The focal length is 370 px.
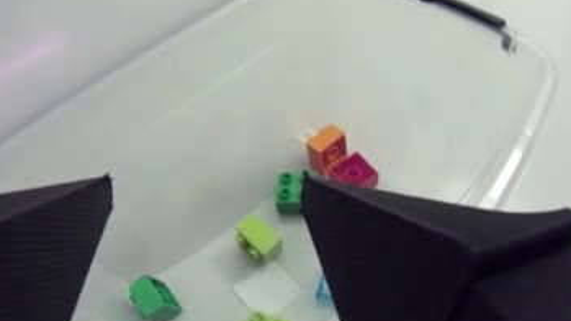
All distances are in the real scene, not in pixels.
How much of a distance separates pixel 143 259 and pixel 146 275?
0.057 ft

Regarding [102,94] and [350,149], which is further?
[350,149]

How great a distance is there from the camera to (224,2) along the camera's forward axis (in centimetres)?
54.2

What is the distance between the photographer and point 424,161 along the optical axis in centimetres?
32.5

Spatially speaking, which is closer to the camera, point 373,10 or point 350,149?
point 373,10

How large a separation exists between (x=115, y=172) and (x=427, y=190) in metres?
0.26

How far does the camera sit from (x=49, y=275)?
2.55 inches

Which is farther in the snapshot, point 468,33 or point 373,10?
point 373,10

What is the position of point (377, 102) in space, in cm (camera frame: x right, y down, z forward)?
(7.5, -4.4, 29.4)

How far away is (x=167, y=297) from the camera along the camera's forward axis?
27.0 centimetres

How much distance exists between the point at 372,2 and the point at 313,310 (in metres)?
0.23

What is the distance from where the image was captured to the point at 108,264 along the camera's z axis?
0.25 m

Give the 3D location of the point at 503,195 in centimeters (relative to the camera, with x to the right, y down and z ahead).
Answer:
(8.7, 1.8, 12.9)

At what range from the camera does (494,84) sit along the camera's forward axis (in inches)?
7.61

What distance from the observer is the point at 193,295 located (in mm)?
286

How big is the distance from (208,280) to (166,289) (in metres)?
0.04

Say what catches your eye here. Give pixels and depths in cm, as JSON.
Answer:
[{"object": "bricks", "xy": [259, 238], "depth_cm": 27.7}]

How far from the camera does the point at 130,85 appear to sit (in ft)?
0.63
